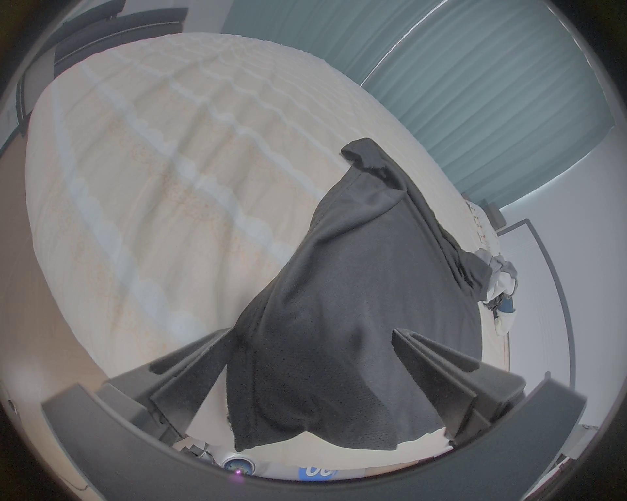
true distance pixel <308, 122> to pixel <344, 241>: 19 cm
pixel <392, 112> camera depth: 106 cm
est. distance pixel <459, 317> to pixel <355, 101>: 66 cm
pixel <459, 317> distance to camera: 23 cm
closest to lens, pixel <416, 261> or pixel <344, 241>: pixel <344, 241>
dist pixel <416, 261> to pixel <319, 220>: 16 cm
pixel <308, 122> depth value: 21 cm
